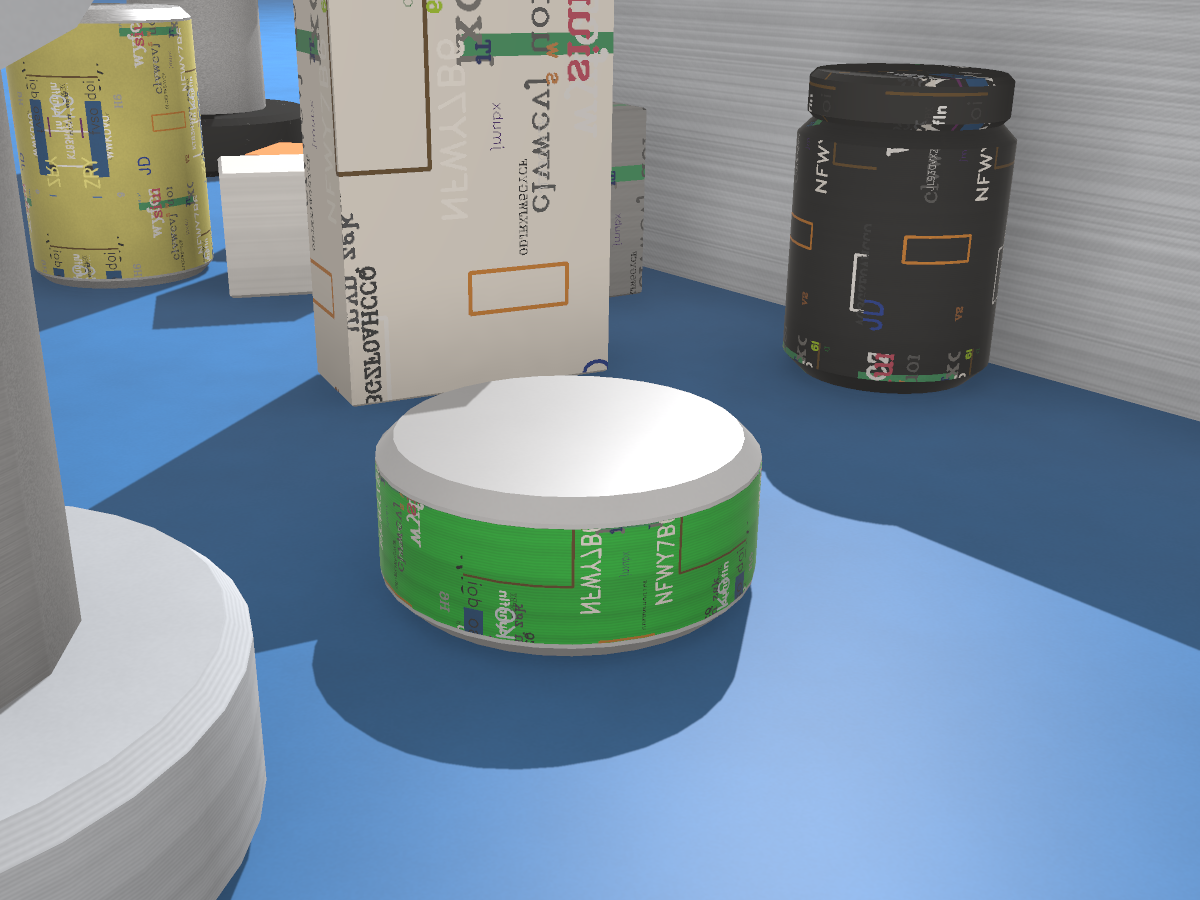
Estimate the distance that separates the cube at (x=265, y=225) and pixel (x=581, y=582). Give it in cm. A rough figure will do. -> About 32 cm
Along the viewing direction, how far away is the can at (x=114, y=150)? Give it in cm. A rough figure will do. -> About 51 cm
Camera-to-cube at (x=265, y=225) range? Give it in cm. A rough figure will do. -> About 52 cm
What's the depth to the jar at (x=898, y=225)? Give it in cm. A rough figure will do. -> About 40 cm
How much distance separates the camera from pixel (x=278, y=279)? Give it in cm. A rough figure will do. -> About 53 cm
